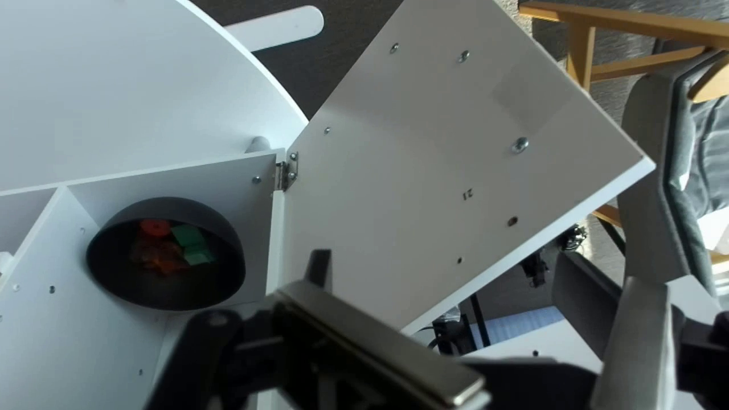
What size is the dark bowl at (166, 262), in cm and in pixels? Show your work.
True size ≈ 17.0 cm
Opposite edges: (87, 260), (241, 248)
Size in the image = sqrt((241 - 87)^2 + (260 - 248)^2) = 154 px
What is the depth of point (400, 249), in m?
0.24
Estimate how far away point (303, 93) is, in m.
1.36
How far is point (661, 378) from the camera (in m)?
0.08
